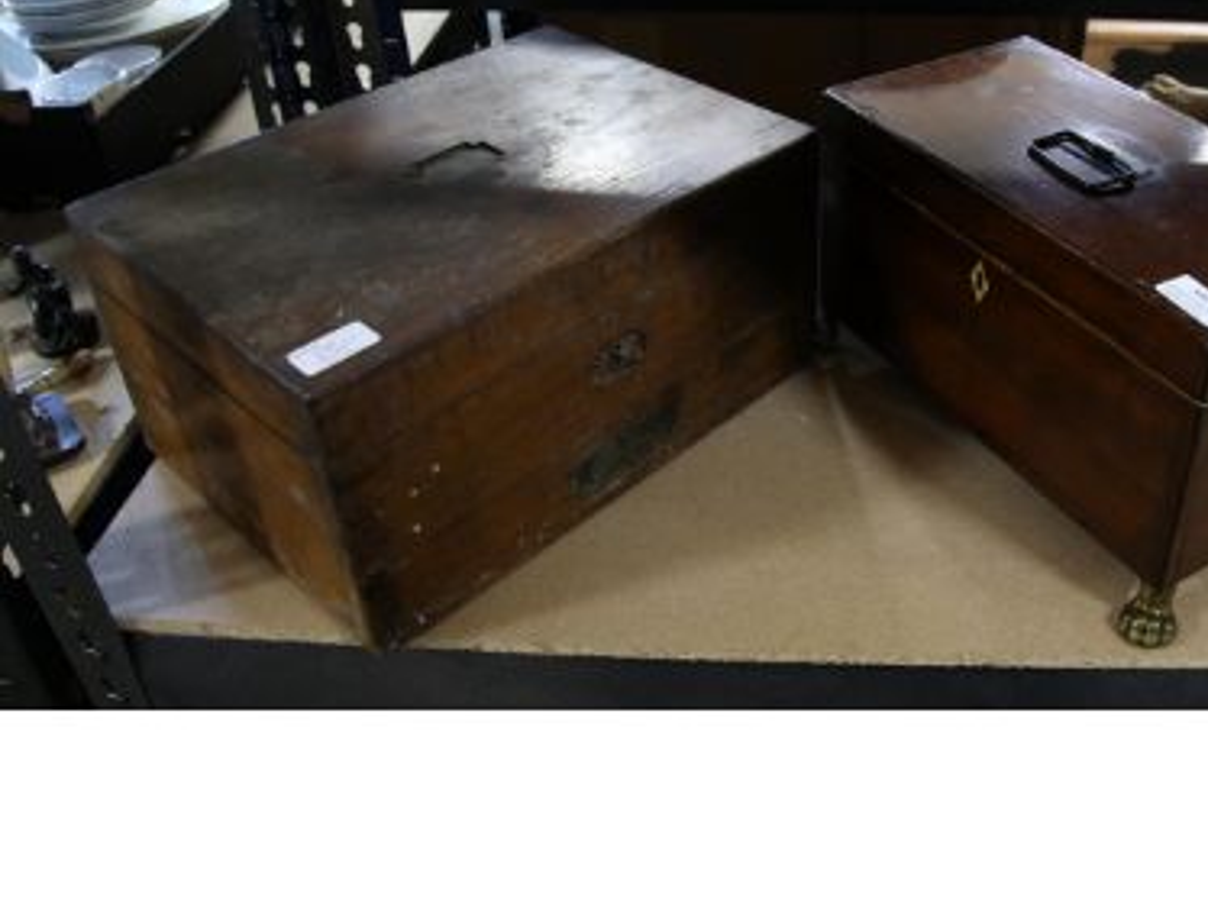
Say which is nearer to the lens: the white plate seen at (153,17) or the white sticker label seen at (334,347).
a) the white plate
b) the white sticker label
b

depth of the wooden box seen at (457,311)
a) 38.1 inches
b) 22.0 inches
a

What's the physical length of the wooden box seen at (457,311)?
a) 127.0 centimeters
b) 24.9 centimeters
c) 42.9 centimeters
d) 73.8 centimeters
c

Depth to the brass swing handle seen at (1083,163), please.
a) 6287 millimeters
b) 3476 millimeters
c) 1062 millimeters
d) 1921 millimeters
c

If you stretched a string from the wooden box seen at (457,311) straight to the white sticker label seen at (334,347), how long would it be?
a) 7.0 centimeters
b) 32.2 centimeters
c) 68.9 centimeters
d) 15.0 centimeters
a

